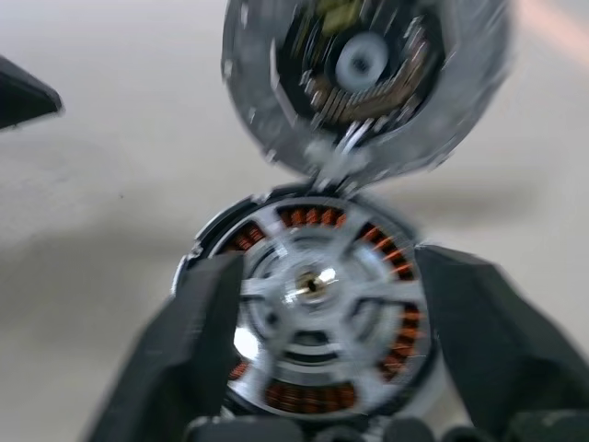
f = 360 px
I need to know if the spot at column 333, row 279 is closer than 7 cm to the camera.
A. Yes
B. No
B
